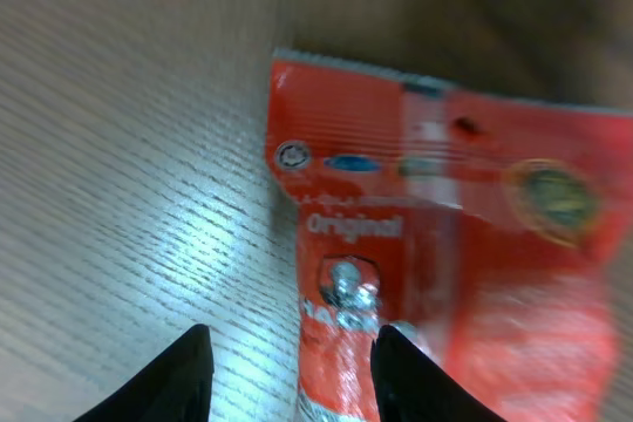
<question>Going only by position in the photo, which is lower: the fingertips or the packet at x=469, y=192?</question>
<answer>the fingertips</answer>
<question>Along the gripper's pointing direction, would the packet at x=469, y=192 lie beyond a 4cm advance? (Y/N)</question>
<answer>N</answer>
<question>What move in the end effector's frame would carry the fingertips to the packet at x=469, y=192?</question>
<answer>right: 4.9cm, up: 3.2cm and forward: 2.3cm</answer>
